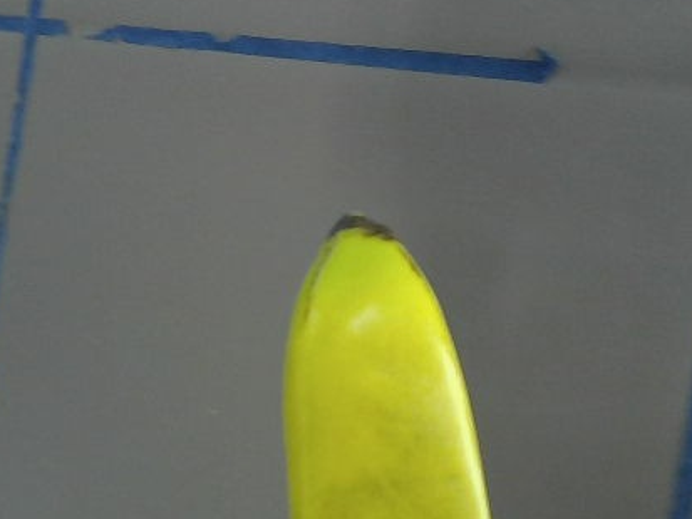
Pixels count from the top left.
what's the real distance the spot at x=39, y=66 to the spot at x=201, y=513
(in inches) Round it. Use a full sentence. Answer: The distance separating the spot at x=39, y=66 and the spot at x=201, y=513 is roughly 11 in.
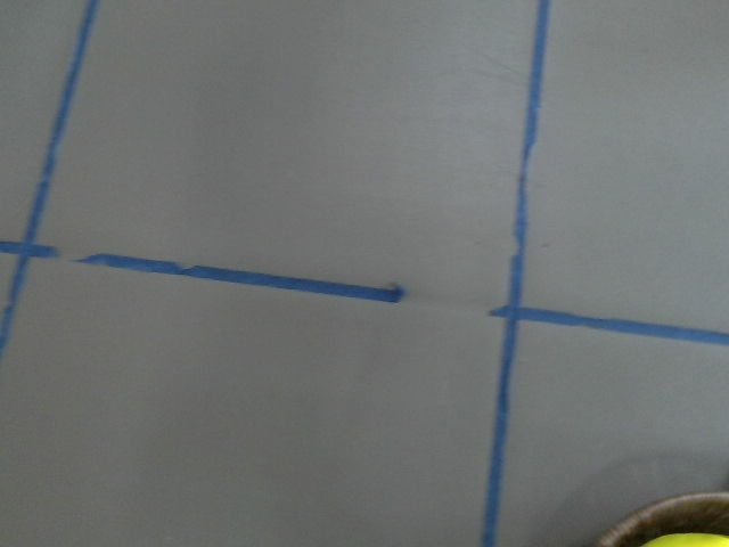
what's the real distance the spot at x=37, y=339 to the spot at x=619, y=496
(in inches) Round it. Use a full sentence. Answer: The distance separating the spot at x=37, y=339 and the spot at x=619, y=496 is roughly 18 in.
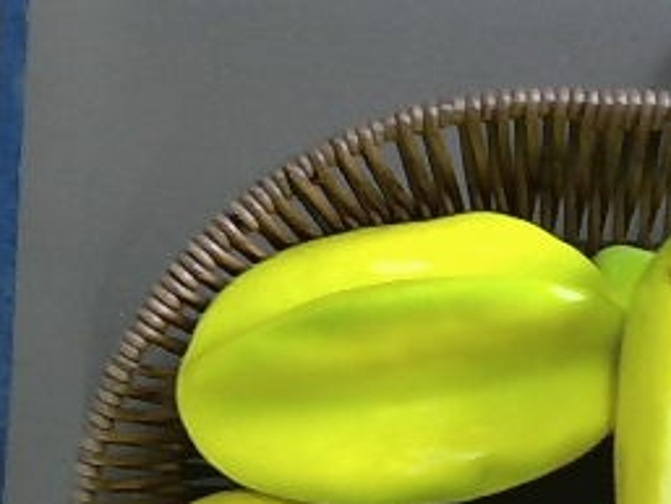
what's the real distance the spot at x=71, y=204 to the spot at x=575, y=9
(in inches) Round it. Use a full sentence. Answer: The distance separating the spot at x=71, y=204 and the spot at x=575, y=9 is roughly 6 in.
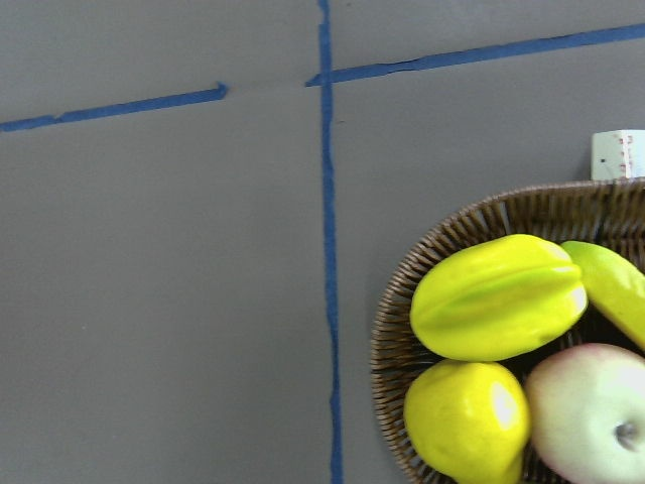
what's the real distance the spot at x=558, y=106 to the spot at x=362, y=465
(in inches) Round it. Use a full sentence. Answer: The distance separating the spot at x=558, y=106 and the spot at x=362, y=465 is roughly 12 in.
